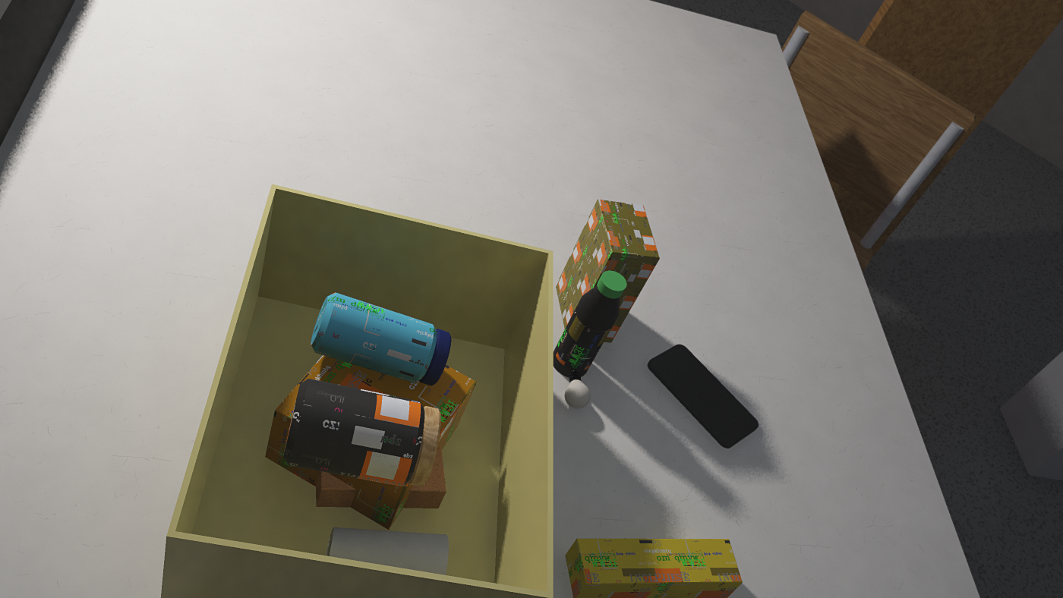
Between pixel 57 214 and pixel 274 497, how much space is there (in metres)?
0.430

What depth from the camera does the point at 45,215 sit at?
1.105 metres

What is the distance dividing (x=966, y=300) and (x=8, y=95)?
277.7cm

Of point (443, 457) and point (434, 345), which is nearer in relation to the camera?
point (434, 345)

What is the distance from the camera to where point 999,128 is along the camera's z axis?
393.8cm

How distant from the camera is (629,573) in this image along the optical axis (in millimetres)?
986

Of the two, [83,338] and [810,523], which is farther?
[810,523]

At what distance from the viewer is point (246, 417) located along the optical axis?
39.77 inches

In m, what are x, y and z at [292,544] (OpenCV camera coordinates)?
(-0.225, 0.232, 0.935)

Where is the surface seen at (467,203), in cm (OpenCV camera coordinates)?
(-8.6, -12.9, 133.6)

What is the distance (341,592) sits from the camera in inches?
31.11

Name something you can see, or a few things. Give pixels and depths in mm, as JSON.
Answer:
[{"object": "jar", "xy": [362, 434], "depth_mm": 856}, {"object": "phone", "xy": [703, 395], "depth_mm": 1221}]

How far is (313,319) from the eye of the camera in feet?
3.675

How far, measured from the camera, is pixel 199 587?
0.788m

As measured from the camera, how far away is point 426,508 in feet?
3.292

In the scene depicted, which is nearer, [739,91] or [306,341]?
[306,341]

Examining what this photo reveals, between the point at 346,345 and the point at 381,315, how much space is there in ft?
0.147

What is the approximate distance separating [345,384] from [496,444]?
19.7cm
